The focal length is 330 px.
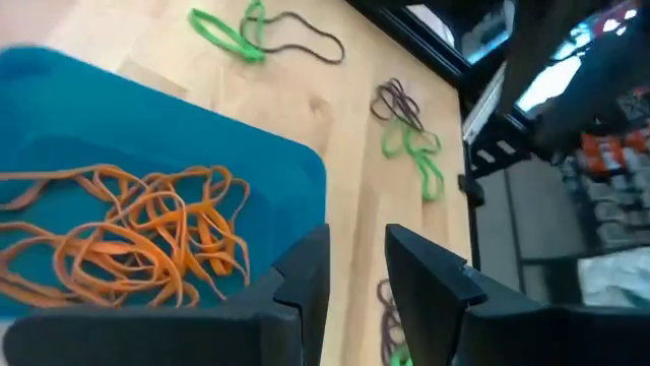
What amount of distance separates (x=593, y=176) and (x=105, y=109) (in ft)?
12.348

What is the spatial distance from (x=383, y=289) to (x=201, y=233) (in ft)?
0.585

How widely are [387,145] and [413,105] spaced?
10.9cm

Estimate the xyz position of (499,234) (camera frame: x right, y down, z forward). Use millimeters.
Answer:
(1084, 303, 2070)

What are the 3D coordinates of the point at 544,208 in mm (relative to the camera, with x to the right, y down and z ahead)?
(1739, 181, 2614)

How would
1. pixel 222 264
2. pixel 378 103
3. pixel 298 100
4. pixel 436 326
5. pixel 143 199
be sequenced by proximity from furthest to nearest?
pixel 378 103, pixel 298 100, pixel 222 264, pixel 143 199, pixel 436 326

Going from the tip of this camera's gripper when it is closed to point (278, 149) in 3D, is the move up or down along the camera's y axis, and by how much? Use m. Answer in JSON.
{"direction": "up", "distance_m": 0.045}

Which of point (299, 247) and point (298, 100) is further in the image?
point (298, 100)

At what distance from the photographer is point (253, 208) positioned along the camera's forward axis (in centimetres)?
26.6

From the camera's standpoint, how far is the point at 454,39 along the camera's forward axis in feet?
2.004

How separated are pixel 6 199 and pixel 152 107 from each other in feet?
0.299

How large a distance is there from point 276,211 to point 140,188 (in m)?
0.101

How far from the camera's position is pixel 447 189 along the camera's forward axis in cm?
44.0

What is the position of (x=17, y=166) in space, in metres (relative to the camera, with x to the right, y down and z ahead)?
(-0.179, -0.012, 0.188)

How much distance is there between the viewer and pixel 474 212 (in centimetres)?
45.8

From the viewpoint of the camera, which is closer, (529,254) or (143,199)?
(143,199)

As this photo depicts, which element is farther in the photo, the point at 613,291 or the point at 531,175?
the point at 531,175

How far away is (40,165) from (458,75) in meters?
0.566

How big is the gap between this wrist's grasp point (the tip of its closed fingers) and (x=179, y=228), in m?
0.146

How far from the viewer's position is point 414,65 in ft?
1.704

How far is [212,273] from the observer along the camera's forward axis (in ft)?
0.738

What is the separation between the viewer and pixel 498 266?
6.335 feet

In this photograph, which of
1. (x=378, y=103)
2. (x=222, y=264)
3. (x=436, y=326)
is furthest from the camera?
(x=378, y=103)

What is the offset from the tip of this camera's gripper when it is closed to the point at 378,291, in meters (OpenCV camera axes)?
(0.037, 0.080, 0.200)

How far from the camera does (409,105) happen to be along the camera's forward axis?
1.524ft

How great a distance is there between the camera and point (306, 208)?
24.3 centimetres

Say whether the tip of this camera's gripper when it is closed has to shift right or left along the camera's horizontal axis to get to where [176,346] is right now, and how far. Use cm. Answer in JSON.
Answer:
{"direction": "left", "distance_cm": 2.7}
